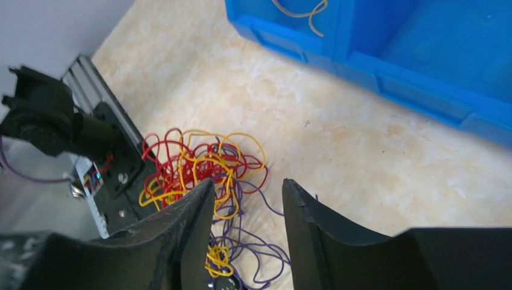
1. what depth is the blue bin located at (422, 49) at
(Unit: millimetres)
250 millimetres, roughly.
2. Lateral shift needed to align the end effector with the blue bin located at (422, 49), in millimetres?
Around 165 millimetres to the right.
